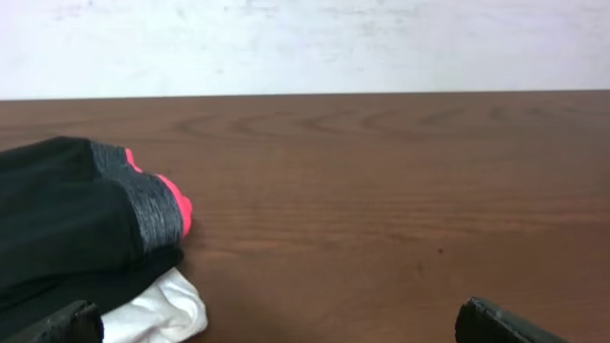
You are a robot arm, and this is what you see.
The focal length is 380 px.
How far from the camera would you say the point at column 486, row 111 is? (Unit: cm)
69.6 centimetres.

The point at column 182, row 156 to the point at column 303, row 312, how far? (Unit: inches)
10.8 inches.

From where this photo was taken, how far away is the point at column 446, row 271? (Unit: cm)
39.6 centimetres.

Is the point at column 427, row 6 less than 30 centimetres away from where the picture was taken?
No.

